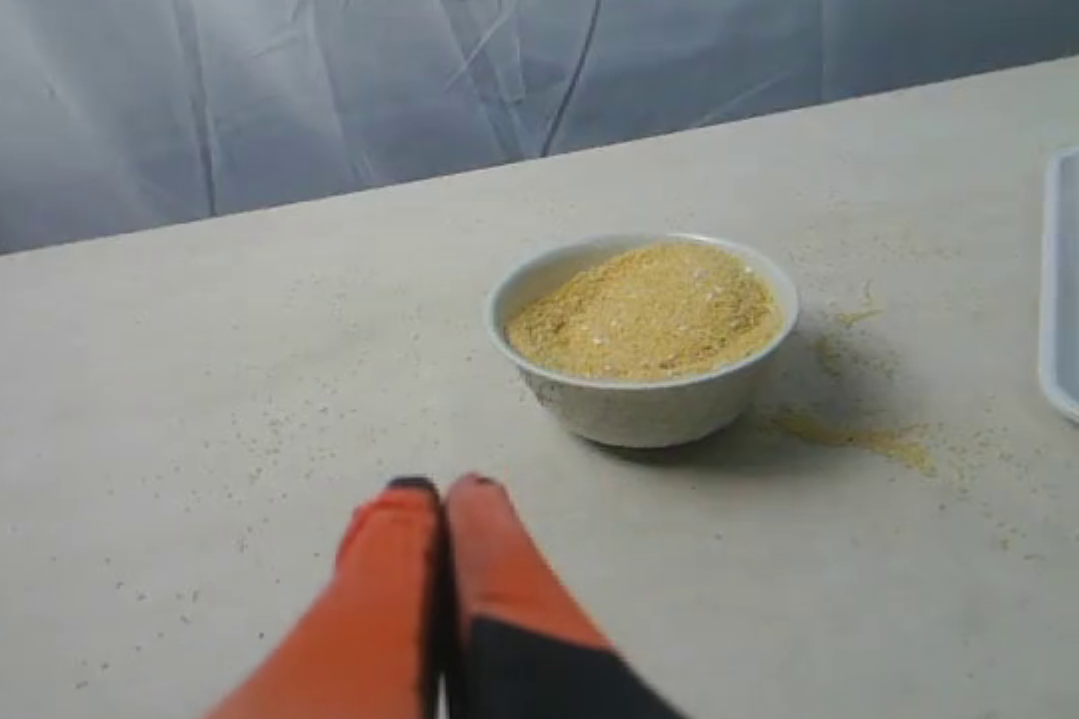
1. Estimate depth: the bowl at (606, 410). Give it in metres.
0.366 m
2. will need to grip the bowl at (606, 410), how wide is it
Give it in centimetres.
11.2 cm
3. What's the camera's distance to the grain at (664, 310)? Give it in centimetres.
40.9 cm
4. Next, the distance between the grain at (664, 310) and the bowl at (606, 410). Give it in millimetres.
64 mm
